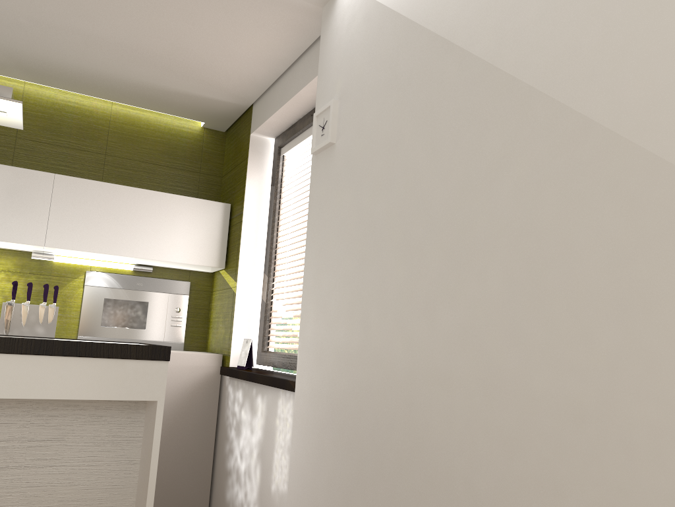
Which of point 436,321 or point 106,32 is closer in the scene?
point 436,321

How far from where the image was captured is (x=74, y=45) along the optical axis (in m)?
3.11

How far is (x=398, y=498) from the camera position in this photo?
1.65m

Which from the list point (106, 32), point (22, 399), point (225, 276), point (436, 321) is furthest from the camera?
point (225, 276)

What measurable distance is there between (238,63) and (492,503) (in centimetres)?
262

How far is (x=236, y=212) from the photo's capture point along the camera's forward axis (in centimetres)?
378

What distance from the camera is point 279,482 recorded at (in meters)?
2.66

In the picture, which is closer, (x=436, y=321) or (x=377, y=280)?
(x=436, y=321)

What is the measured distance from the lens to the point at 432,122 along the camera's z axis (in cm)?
174

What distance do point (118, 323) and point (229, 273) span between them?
79cm

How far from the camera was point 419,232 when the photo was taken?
5.66ft

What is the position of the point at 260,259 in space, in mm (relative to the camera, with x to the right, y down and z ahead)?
(-488, 35, 3683)

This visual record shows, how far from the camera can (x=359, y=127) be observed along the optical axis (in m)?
2.16

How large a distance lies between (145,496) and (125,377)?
428mm

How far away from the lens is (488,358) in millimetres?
1400

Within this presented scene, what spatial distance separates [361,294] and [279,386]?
88cm

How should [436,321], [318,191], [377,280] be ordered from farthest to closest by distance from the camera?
[318,191], [377,280], [436,321]

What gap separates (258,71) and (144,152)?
1.16 meters

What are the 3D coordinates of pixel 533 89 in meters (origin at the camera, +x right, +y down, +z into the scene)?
(0.46, -0.39, 1.38)

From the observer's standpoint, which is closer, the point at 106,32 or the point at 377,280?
the point at 377,280

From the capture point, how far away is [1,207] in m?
3.25

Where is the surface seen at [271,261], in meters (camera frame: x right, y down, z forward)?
(-0.41, 0.05, 3.59)

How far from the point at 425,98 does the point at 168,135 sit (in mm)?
2718
